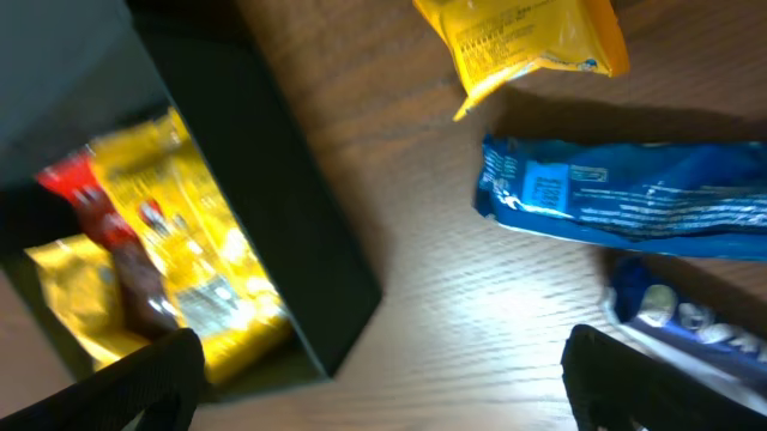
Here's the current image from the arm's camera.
**Question:** The distance from the gripper fingertips to the yellow packet at column 509, row 37 is what (inches)? Number only.
**Answer:** 5.2

**Question:** The distance from the gripper fingertips to the blue packet at column 653, row 198 is what (inches)? Number only.
**Answer:** 5.1

**Question:** The distance from the gripper fingertips to the dark box at column 108, row 60 is what (inches)? Number only.
**Answer:** 6.8

